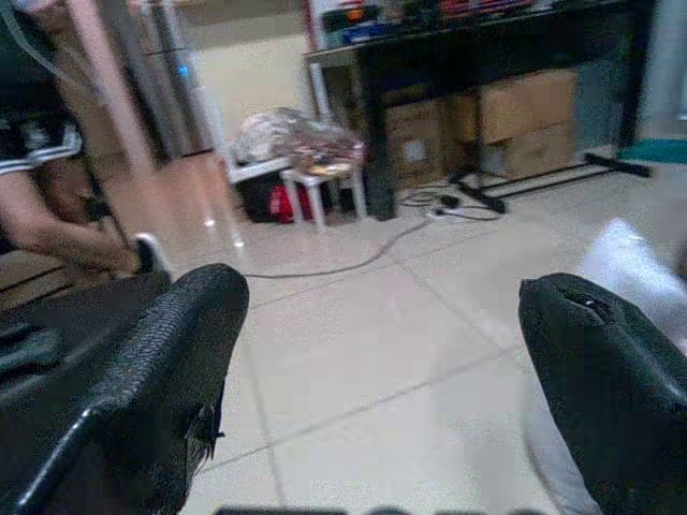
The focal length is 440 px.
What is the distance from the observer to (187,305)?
7.4cm

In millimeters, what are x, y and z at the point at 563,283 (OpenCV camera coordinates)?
(43, 5, 89)

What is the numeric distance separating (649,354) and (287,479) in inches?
34.95

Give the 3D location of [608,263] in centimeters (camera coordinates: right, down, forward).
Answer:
(36.5, 0.9, 62.5)

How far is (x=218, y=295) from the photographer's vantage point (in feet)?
0.268

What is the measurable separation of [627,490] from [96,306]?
0.995 metres

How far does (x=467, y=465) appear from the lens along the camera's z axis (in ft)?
2.597

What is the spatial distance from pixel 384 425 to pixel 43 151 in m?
1.045

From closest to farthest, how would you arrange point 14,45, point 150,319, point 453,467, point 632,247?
point 150,319
point 632,247
point 453,467
point 14,45

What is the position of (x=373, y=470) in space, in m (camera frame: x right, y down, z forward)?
(0.040, 0.398, 0.816)

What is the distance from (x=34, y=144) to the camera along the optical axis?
106.3 centimetres

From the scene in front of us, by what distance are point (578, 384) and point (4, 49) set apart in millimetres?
1274

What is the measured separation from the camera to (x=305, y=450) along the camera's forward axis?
886mm

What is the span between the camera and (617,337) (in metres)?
0.070

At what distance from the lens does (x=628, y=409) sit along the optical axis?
6.7 cm

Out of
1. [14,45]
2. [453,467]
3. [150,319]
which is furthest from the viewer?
[14,45]

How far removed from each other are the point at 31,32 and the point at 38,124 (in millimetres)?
203

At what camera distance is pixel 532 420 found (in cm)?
72.3

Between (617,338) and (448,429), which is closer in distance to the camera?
(617,338)

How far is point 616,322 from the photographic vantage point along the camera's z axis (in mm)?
72

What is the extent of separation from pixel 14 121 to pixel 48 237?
0.278 m

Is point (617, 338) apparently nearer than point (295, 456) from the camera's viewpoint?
Yes

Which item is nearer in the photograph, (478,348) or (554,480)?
(554,480)
